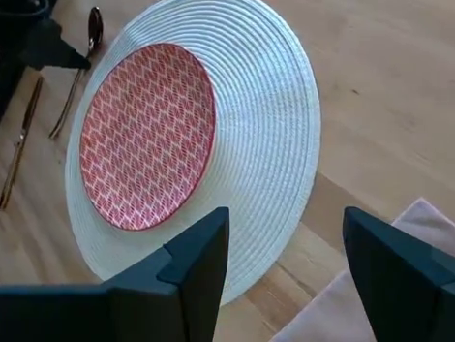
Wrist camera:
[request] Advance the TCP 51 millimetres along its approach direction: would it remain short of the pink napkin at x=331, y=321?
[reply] yes
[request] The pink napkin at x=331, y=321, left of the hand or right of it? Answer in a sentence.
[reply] Relative to my fingers, the pink napkin at x=331, y=321 is on my right.
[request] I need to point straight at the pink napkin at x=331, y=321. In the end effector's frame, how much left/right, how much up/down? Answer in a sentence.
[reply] Move the gripper 44 millimetres to the right and 142 millimetres down.
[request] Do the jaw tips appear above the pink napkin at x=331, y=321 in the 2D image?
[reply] Yes.
